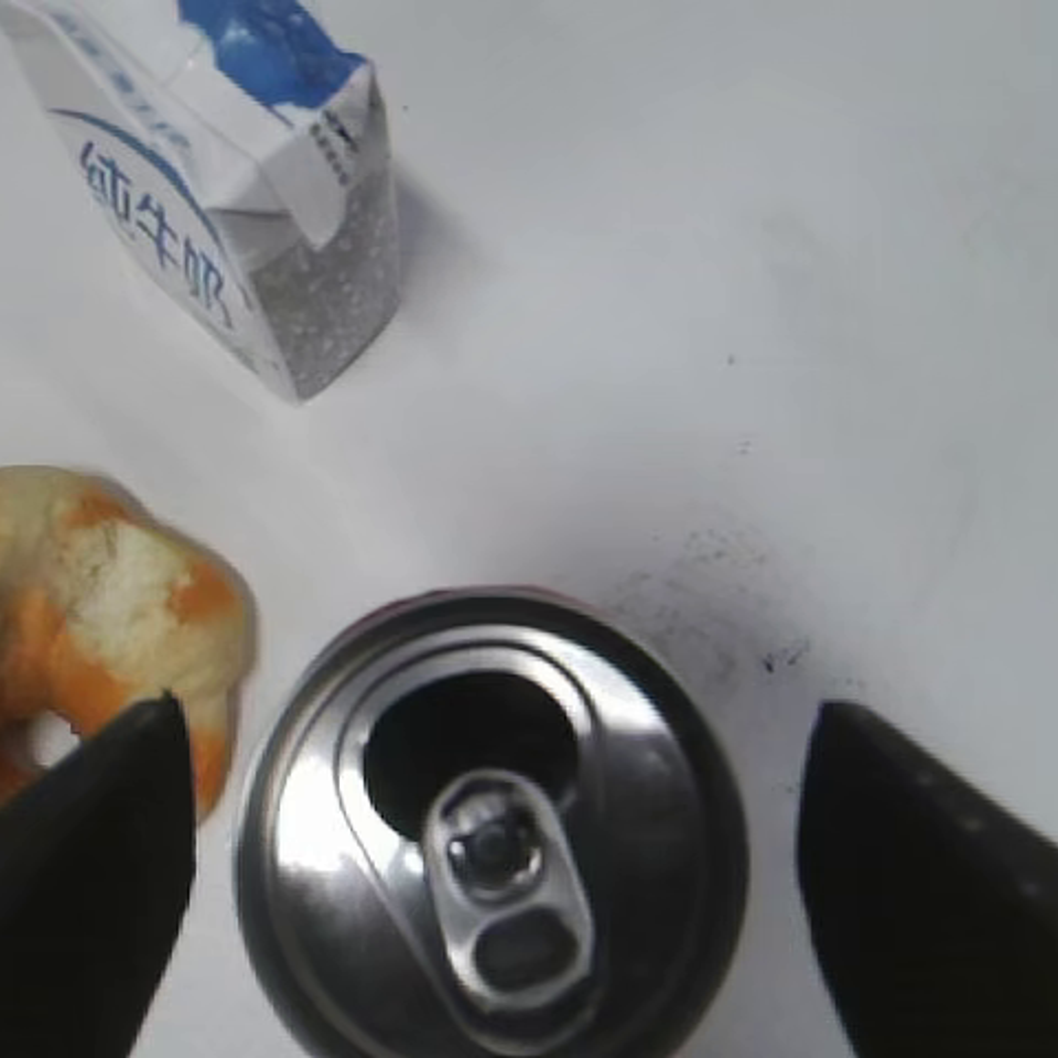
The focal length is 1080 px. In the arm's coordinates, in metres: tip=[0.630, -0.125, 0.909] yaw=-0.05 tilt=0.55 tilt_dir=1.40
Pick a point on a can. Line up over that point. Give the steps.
Can: at (492, 849)
Where the gripper would land: (497, 791)
Offset right in the image ≈ -0.002 m
Offset up in the image ≈ -0.005 m
Image right, in the arm's axes = (cos(yaw), sin(yaw)) = (cos(-0.05), sin(-0.05)) = (0.999, -0.050)
Image up, in the arm's axes = (-sin(yaw), cos(yaw)) = (0.050, 0.999)
Move = offset right · image right + offset up · image up = -0.002 · (0.999, -0.050) + (-0.005) · (0.050, 0.999) = (-0.002, -0.005) m
Target = tip + move = (0.630, -0.125) + (-0.002, -0.005) = (0.628, -0.130) m
Distance to move = √((-0.002)² + (-0.005)²) = 0.005 m
Already lined up (within 0.02 m)? 0.005 < 0.02, so yes
